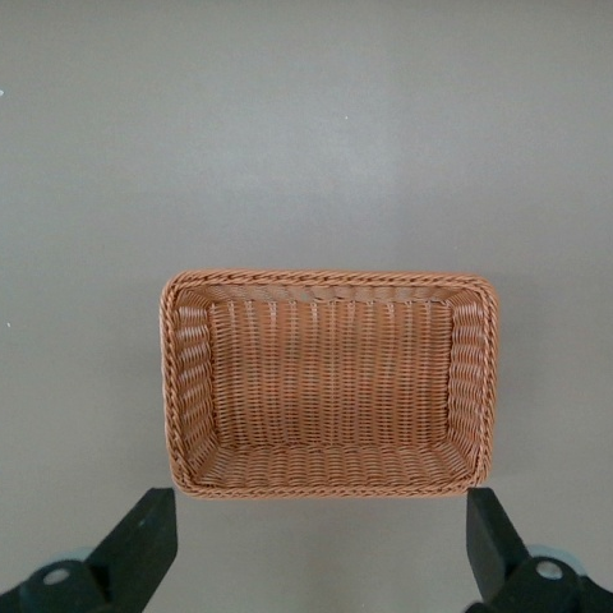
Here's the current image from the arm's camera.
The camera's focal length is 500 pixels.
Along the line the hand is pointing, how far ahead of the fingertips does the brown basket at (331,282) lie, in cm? Something like 33.6 centimeters.
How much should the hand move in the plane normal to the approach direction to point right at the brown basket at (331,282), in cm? You'd move 1.3 centimeters to the left and 6.2 centimeters up.
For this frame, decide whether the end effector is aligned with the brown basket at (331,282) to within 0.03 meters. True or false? False.
